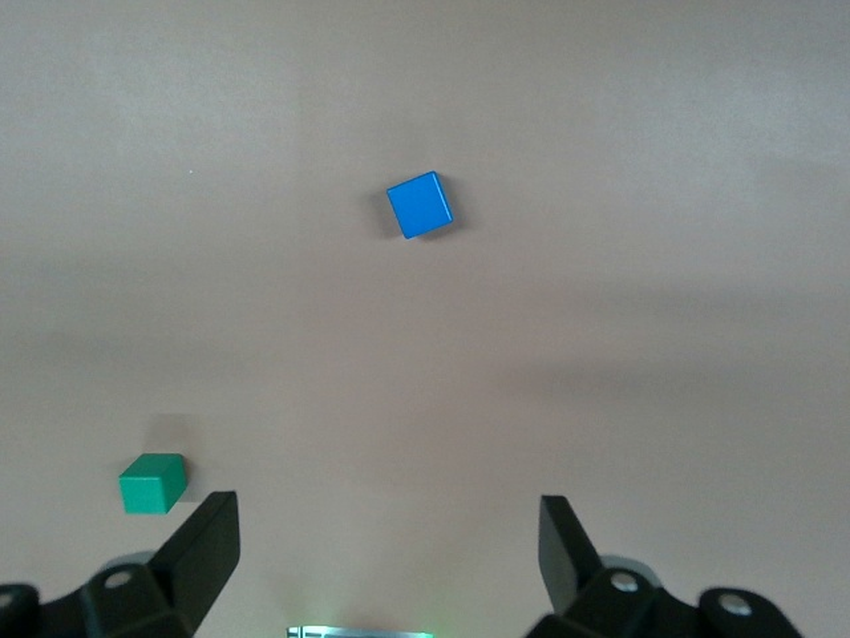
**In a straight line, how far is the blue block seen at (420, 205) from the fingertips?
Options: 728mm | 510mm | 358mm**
358mm

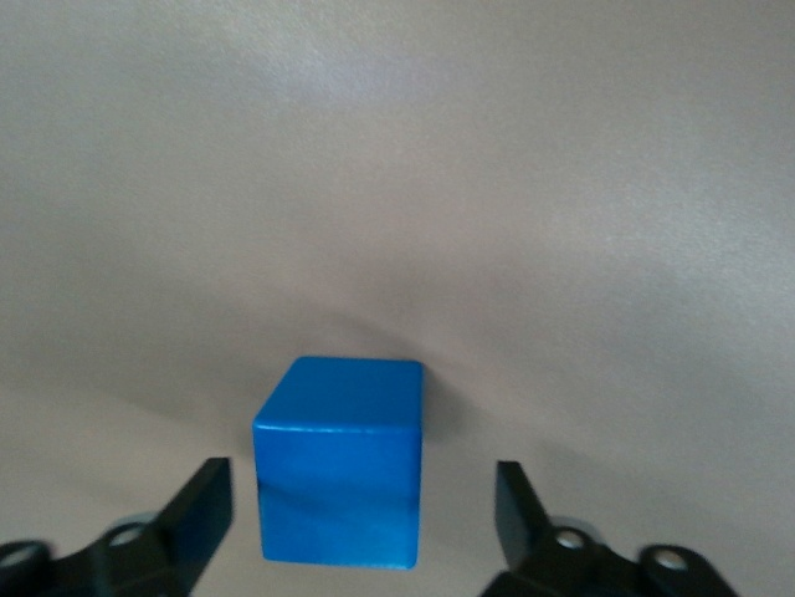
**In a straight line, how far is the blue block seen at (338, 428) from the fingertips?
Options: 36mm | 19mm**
36mm

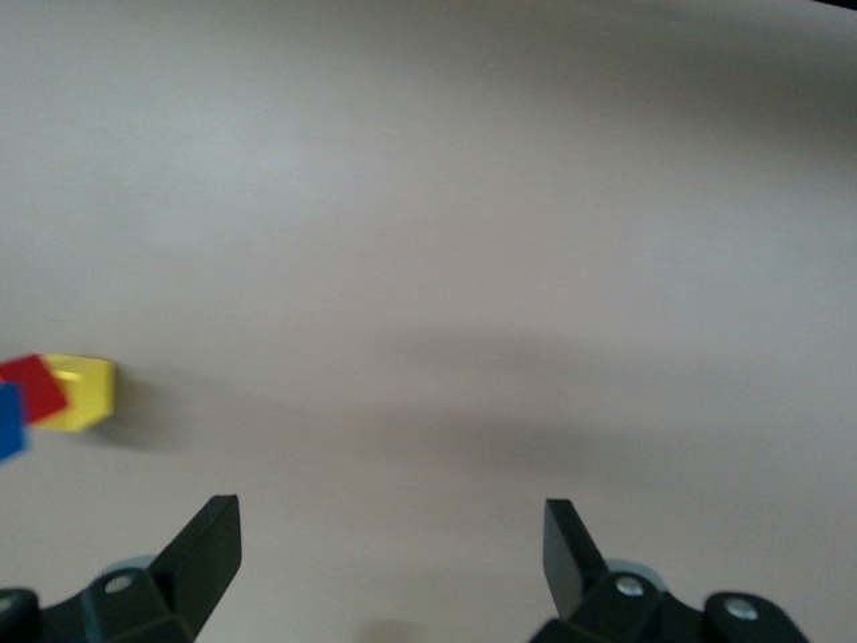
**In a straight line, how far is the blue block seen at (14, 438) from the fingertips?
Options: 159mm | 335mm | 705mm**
335mm

